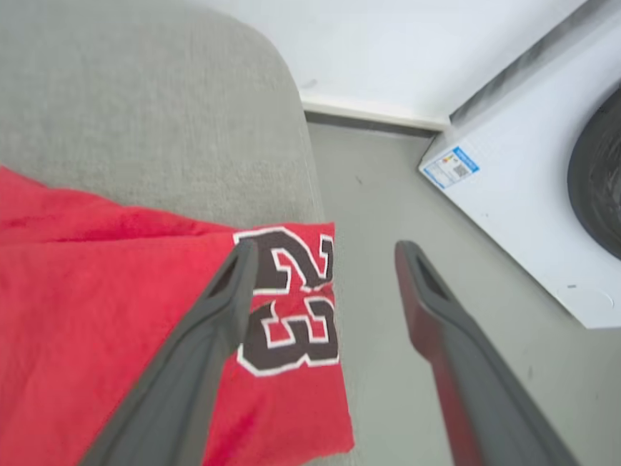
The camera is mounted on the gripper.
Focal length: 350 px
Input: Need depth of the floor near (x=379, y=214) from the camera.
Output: Around 75.3 cm.
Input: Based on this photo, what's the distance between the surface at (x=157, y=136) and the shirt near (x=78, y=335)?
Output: Around 13.5 cm.
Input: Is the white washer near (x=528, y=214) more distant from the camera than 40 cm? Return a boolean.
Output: True
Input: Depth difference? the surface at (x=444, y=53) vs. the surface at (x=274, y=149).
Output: Around 33.5 cm.
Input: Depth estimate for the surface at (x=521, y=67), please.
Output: Around 62.9 cm.
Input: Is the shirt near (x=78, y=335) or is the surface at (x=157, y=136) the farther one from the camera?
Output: The surface at (x=157, y=136).
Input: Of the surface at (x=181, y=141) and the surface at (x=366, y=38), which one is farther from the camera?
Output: The surface at (x=366, y=38).
